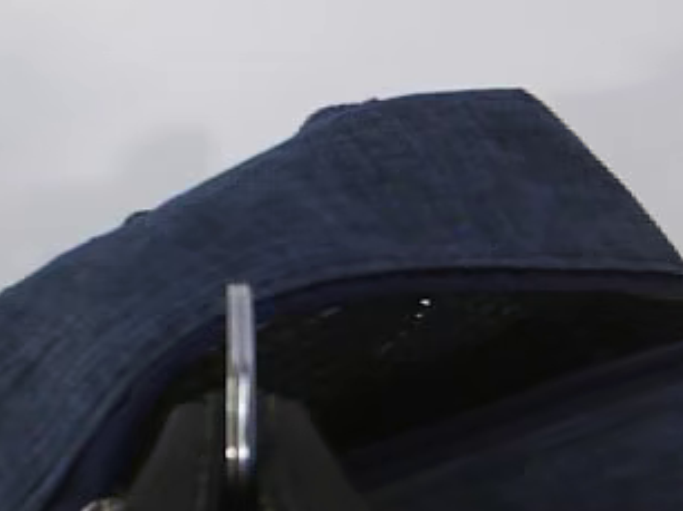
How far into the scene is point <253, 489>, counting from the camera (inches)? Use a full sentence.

From where the picture was taken, point <253, 489> is about 4.0 inches away.

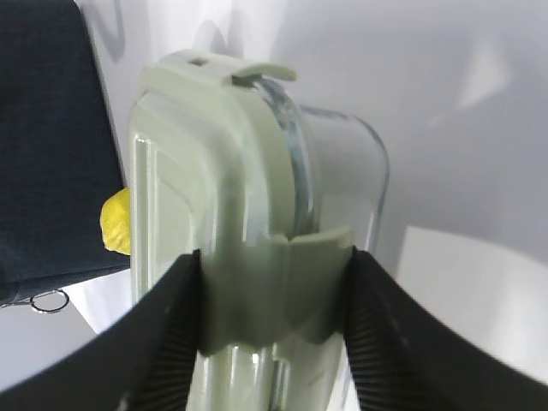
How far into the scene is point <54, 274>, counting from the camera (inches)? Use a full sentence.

From where the picture was taken, point <54, 274> is about 12.5 inches away.

